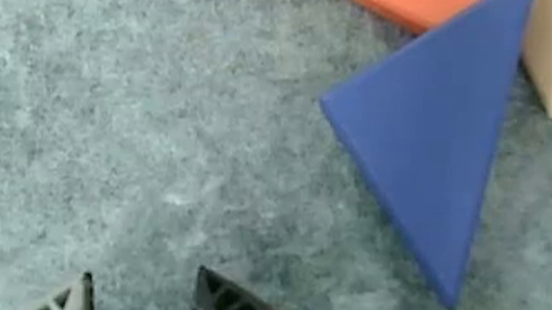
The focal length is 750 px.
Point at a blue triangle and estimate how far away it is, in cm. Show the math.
Location: (419, 117)
Edges: (325, 96), (496, 139)
Apparent span = sqrt((496 - 325)^2 + (139 - 96)^2) = 176 px
Actual span ≈ 3.3 cm
Distance = focal length * actual span / apparent span = 750 * 3.3 / 176 = 14.1 cm
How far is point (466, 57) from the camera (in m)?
0.14
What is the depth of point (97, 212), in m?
0.15
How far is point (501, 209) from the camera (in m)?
0.15
